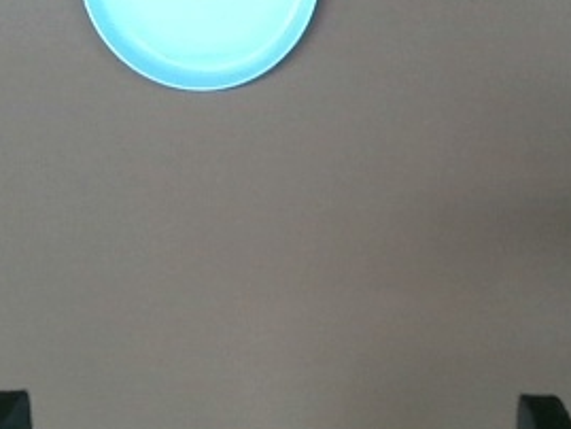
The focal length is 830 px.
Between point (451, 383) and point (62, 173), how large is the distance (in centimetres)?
36.8

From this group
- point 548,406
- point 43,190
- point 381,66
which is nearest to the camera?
point 548,406

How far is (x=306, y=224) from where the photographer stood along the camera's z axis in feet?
2.223

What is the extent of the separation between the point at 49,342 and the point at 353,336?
25.9 centimetres

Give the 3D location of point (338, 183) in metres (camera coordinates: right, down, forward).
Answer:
(0.043, -0.026, 0.666)

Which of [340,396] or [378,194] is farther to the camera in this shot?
[340,396]

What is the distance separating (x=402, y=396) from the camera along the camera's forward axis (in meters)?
0.714

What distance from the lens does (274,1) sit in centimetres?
62.0

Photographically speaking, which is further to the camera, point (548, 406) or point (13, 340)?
point (13, 340)

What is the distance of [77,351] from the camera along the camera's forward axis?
0.727m

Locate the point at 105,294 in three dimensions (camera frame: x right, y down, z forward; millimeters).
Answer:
(-151, 65, 710)

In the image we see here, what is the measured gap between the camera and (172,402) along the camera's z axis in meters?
0.733

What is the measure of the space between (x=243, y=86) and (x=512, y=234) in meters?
0.249

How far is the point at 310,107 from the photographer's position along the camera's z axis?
0.650 metres

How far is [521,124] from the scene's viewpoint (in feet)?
2.099

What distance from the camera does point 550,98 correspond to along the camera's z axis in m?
0.632

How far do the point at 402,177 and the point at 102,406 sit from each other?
0.328m

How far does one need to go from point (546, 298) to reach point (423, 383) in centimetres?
12.6

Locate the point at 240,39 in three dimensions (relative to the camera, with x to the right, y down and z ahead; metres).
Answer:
(-0.034, -0.136, 0.632)

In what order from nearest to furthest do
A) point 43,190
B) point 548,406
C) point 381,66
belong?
point 548,406 < point 381,66 < point 43,190

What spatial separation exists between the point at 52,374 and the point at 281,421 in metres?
0.202

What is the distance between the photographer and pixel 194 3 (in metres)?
0.626
